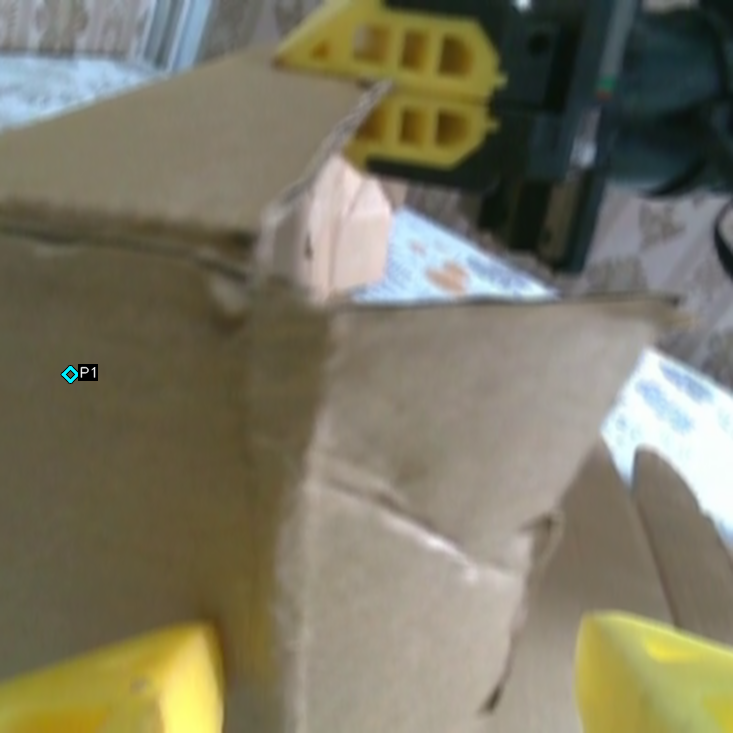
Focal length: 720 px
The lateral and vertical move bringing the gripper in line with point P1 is 1.5 inches to the left and 1.5 inches up.
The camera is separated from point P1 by 3.2 inches.
